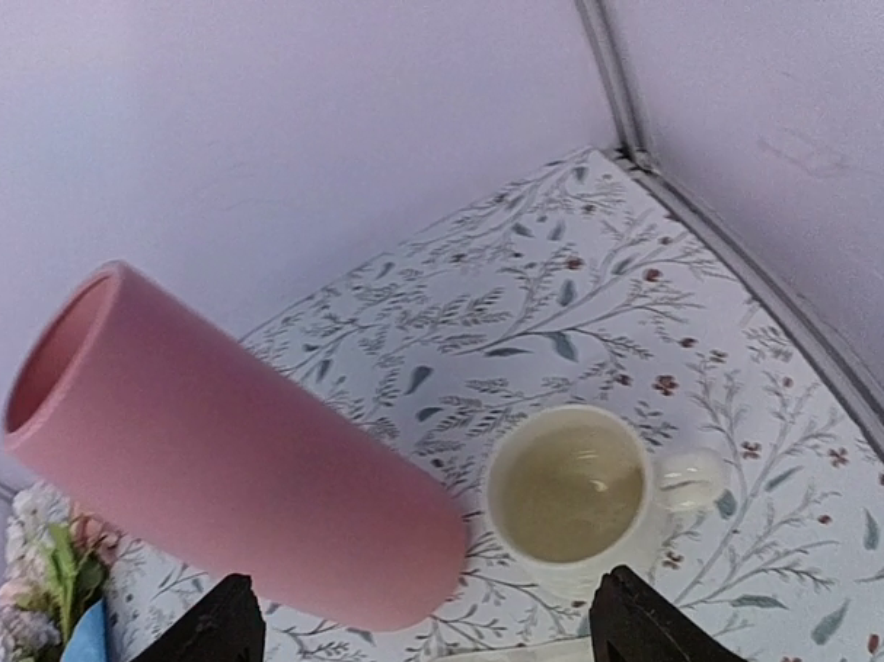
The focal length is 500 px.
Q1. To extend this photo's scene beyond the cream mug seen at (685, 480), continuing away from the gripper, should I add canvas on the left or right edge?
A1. right

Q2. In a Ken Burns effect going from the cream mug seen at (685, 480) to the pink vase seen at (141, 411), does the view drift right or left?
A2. left

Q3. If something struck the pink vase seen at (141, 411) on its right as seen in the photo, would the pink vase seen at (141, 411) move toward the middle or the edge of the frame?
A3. the edge

